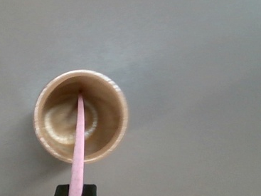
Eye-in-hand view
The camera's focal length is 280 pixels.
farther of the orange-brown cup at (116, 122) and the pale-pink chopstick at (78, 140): the orange-brown cup
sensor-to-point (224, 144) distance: 393mm
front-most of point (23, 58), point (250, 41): point (23, 58)
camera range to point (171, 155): 372mm
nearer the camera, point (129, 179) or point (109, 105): point (109, 105)
